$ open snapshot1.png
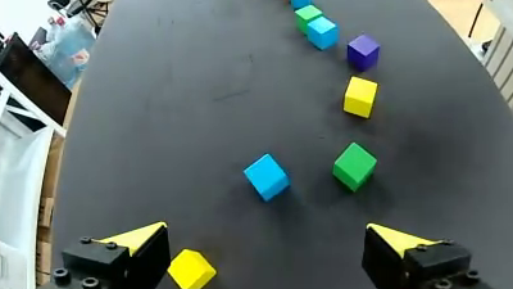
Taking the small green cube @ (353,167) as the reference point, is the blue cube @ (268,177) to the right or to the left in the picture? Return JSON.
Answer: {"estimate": "left"}
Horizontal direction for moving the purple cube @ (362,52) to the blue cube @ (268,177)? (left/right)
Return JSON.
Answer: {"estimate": "left"}
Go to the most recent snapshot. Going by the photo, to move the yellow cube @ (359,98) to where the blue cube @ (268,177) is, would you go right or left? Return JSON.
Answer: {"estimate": "left"}
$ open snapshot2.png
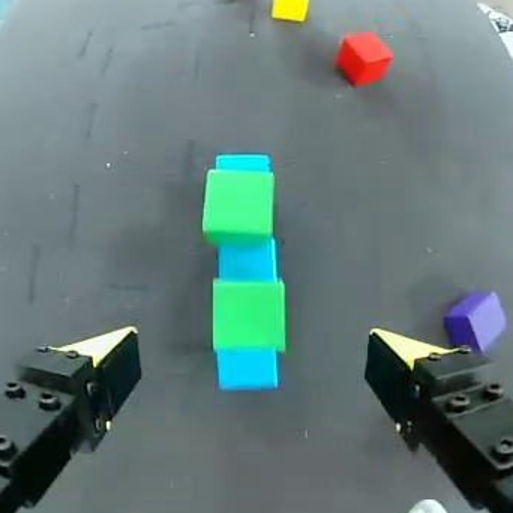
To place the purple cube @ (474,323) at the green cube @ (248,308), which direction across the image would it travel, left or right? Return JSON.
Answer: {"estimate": "left"}
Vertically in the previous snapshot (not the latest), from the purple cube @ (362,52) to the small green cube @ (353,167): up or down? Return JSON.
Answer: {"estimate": "down"}
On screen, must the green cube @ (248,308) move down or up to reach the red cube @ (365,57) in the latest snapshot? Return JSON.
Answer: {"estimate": "up"}
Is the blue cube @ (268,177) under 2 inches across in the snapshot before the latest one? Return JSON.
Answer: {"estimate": true}
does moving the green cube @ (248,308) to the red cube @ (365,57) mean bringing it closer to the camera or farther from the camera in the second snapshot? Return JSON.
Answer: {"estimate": "farther"}
